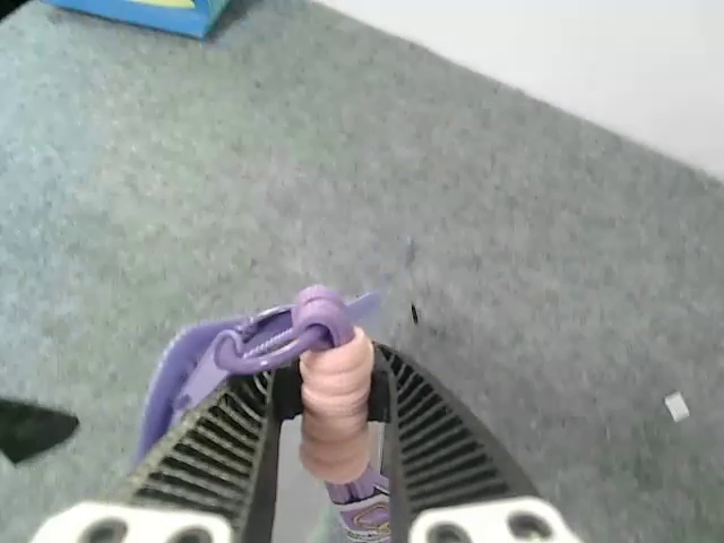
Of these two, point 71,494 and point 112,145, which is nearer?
point 71,494

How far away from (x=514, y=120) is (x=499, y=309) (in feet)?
0.602

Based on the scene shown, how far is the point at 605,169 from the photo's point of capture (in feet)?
1.381

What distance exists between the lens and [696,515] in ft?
0.980

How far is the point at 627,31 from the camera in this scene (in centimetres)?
39.2

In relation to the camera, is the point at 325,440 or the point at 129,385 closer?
the point at 325,440

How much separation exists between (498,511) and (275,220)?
372mm

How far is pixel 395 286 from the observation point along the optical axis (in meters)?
0.389

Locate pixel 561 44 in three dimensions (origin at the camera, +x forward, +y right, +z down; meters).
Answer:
(0.428, 0.170, -0.184)

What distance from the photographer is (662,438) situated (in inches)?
12.63

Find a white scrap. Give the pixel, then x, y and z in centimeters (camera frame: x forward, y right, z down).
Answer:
(677,407), at (32.8, 20.4, 9.0)

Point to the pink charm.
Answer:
[337, 414]

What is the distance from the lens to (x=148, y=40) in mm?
552

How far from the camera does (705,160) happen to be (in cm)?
41.0

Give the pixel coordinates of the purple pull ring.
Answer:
(270, 338)

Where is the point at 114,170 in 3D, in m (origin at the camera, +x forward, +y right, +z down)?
(0.470, -0.220, -0.088)

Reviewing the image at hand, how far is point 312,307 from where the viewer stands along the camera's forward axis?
0.123 m

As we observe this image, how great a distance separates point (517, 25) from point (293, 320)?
0.412 meters

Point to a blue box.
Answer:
[148,10]

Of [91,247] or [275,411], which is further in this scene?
[91,247]

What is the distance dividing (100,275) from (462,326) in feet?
0.953
